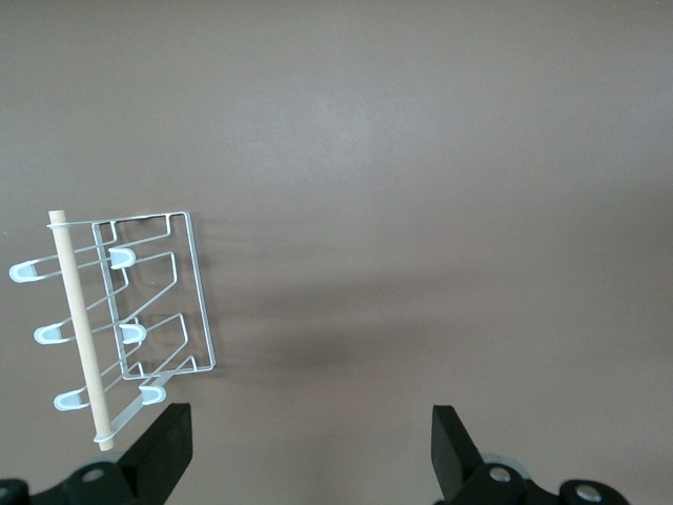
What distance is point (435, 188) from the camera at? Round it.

~55 cm

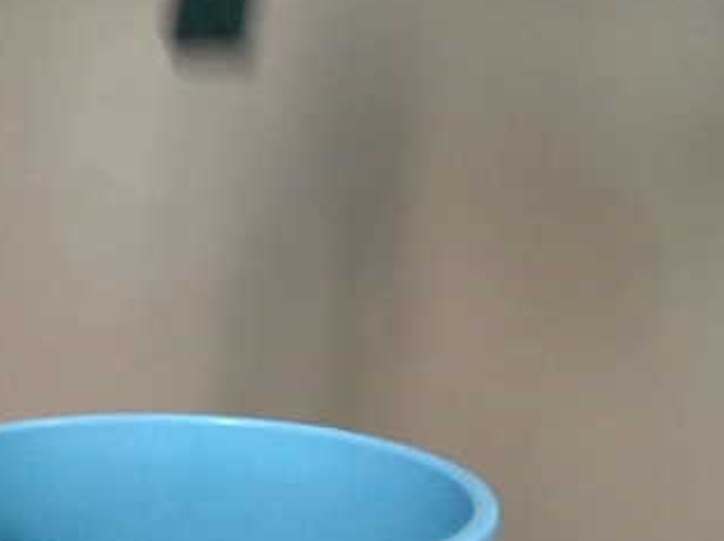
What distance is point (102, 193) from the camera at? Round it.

~64 cm

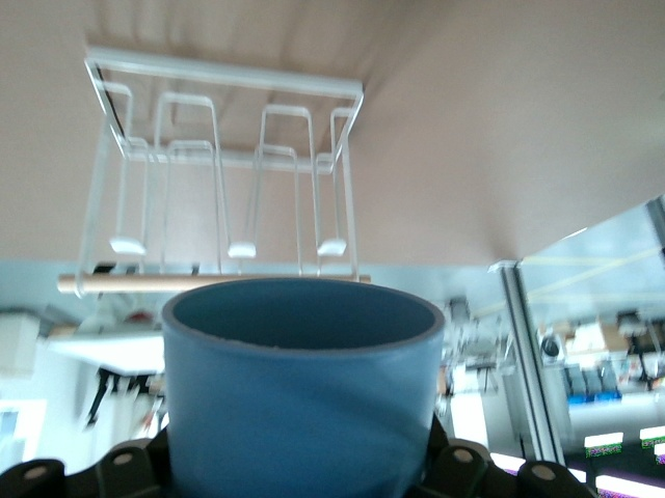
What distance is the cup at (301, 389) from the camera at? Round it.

~8 cm

